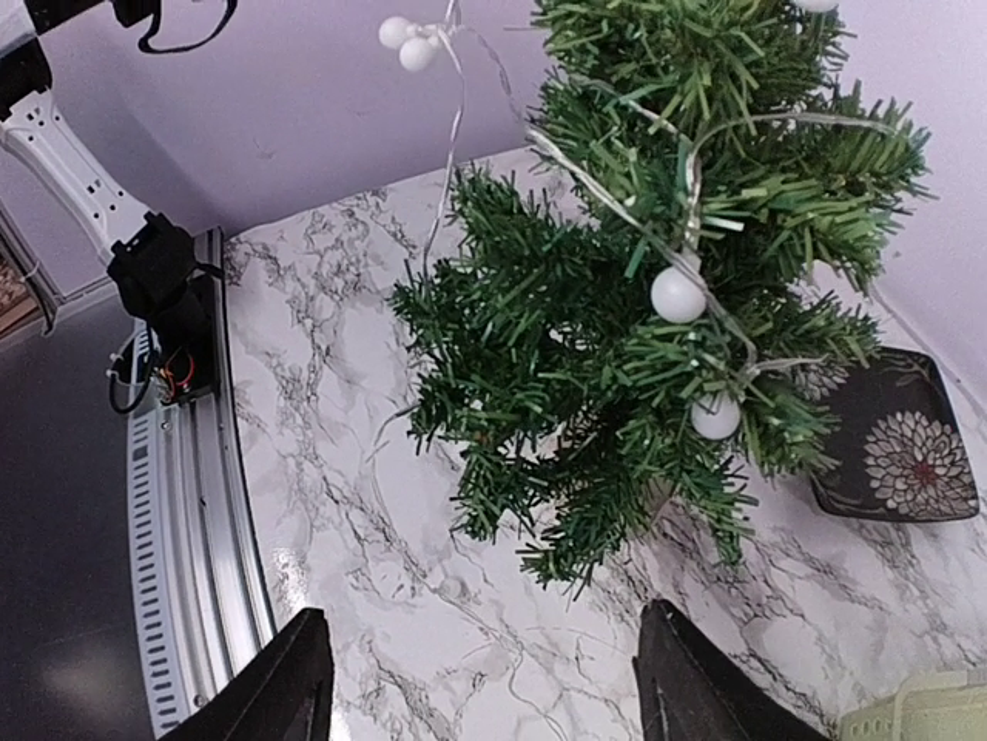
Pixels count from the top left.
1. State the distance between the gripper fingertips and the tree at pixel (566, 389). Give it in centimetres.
The tree at pixel (566, 389) sits 11.2 cm from the gripper's fingertips.
